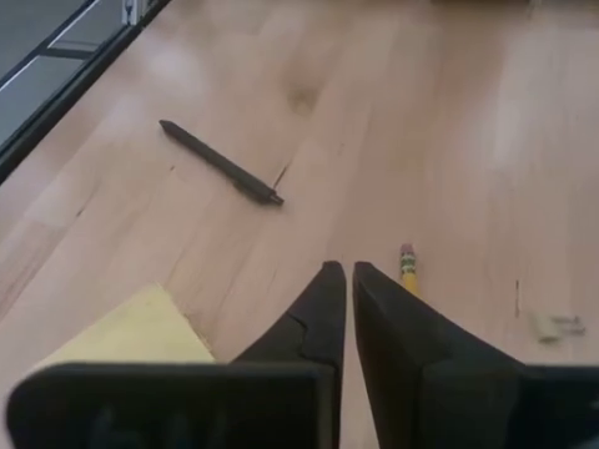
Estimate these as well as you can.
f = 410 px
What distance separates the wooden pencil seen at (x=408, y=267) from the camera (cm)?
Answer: 24.8cm
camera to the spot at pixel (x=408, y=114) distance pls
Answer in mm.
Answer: 327mm
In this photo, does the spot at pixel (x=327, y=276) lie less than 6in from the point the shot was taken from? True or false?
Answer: true
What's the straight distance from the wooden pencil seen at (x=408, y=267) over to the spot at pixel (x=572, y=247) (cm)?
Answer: 9.9cm
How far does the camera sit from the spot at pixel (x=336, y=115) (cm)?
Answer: 33.7cm
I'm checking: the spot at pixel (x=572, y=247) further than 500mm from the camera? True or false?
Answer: false
